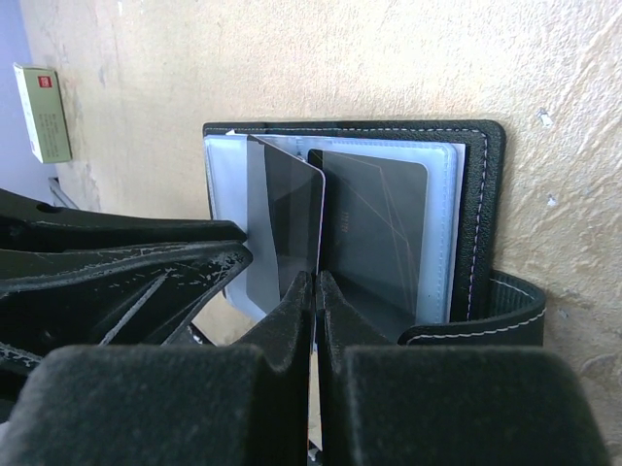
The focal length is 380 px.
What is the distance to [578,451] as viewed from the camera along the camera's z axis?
2.9 cm

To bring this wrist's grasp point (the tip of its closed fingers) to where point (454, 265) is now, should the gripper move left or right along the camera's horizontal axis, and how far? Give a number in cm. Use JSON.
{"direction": "right", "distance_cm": 4.0}

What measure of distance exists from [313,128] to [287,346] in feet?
0.29

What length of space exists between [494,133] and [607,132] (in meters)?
0.02

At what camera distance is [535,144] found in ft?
0.30

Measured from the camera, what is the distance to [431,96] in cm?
10.9

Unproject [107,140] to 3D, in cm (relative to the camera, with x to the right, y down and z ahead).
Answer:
(-19.9, -9.3, 35.8)

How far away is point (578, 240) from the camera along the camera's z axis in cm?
9.0

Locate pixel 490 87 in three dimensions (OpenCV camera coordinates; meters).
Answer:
(0.044, -0.038, 0.097)

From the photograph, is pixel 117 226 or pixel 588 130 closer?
pixel 588 130

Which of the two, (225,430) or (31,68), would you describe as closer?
(225,430)

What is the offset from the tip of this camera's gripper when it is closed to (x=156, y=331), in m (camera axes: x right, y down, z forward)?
(-0.069, 0.025, 0.015)

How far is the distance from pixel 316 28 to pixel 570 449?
0.14 m

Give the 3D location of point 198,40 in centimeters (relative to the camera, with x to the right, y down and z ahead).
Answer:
(-6.2, -10.3, 19.6)

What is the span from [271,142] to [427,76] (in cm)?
7.0

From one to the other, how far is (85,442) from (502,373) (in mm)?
35

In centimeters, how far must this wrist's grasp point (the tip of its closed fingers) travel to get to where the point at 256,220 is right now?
4.2

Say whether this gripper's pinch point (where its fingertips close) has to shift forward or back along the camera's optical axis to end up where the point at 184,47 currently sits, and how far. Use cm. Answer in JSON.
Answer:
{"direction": "forward", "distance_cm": 5.9}

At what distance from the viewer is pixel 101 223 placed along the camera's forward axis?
0.517 feet

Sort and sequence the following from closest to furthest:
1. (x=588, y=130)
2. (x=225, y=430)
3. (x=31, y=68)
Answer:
(x=225, y=430) < (x=588, y=130) < (x=31, y=68)

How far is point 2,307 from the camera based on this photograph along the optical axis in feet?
0.42

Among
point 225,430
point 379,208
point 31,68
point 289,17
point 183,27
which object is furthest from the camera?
point 31,68

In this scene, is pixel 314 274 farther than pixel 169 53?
No

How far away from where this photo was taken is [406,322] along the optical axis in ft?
0.40

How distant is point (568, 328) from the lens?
9.6 centimetres

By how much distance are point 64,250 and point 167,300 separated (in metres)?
0.04

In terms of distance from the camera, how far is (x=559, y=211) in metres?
0.09
